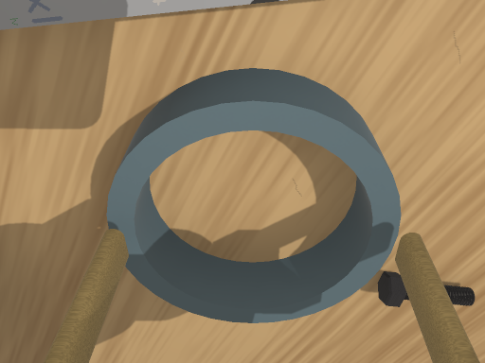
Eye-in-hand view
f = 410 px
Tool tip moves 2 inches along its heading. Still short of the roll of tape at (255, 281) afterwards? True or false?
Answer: False.
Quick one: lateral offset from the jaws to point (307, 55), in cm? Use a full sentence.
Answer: I need to move sideways to line up with point (307, 55), and the move is 1.3 centimeters right.
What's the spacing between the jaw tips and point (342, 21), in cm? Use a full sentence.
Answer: The gap between the jaw tips and point (342, 21) is about 7.0 centimeters.
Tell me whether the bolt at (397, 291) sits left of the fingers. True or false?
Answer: False.
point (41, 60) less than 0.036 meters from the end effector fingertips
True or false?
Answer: False.
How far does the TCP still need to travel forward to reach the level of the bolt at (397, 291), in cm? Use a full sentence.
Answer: The approach-axis offset between the TCP and the bolt at (397, 291) is 2.1 centimeters.
